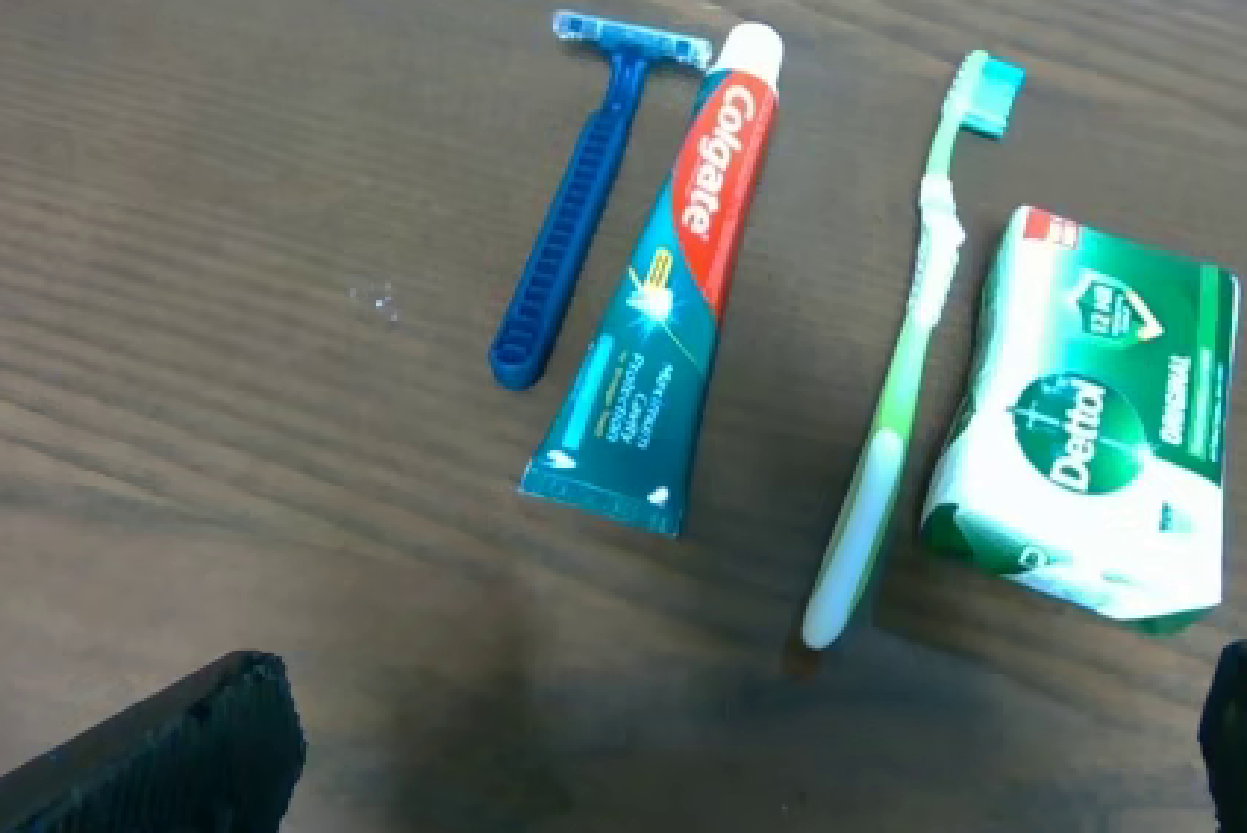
Operator: Which way, right or left in the image, would the toothpaste tube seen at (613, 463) be shoved if the green soap pack were pushed straight into it?
Options: right | left
Robot: left
Operator: If the photo is rotated 180 degrees, on which side of the green soap pack does the toothpaste tube appear, left or right?
Options: right | left
Robot: right
